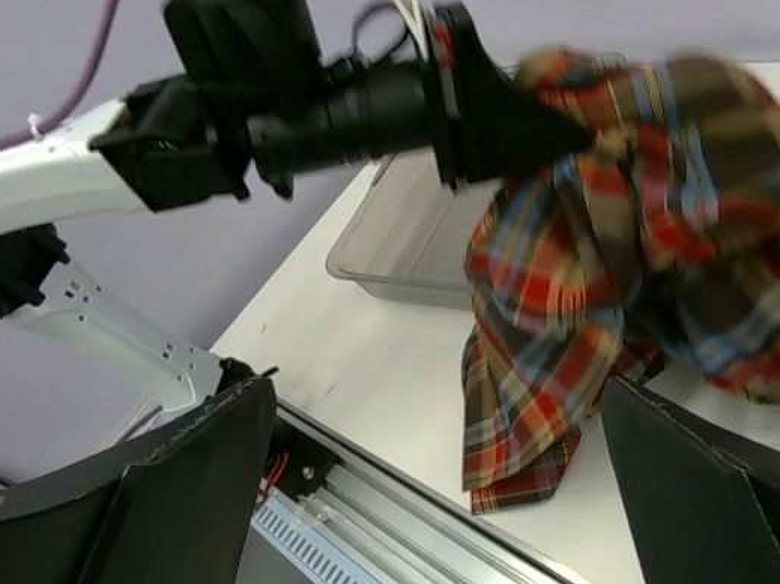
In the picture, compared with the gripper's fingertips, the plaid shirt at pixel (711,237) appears higher.
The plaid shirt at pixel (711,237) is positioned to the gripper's right.
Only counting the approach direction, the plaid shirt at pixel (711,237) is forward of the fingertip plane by 18 cm.
